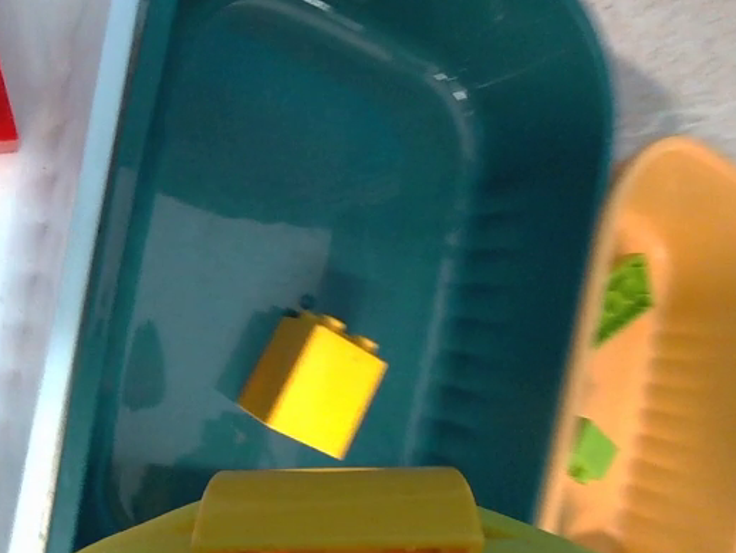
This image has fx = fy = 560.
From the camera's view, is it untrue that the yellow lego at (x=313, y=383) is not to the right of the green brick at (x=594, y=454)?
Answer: no
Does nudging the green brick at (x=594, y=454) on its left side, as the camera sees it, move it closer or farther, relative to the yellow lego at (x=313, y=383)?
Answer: farther
